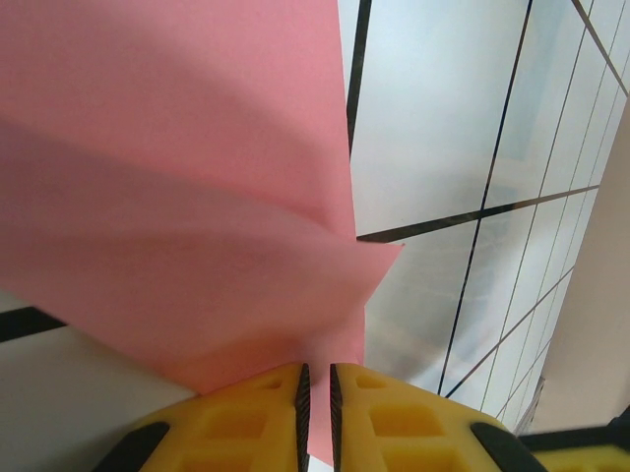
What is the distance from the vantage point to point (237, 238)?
6.9 centimetres

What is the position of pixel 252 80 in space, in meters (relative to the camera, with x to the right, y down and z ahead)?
(-0.010, -0.026, 0.064)

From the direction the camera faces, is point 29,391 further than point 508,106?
No

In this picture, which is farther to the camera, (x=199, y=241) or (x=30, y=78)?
(x=199, y=241)

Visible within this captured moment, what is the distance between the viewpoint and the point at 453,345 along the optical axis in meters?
0.189

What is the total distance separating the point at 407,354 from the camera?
148 millimetres

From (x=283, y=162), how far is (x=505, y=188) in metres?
0.146

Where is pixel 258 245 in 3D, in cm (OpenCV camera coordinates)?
(-1.0, 0.1, 7.3)

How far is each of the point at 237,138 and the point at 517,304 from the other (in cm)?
27.2

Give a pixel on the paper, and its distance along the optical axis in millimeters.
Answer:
[197,177], 61 millimeters

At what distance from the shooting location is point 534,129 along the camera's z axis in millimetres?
193

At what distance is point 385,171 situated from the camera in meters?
0.102

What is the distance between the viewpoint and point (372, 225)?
0.104 m

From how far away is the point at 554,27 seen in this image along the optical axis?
0.569 ft

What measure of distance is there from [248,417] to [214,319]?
0.019m

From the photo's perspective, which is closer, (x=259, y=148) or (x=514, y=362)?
(x=259, y=148)

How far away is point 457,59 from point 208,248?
9.5 cm

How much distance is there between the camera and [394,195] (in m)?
0.108
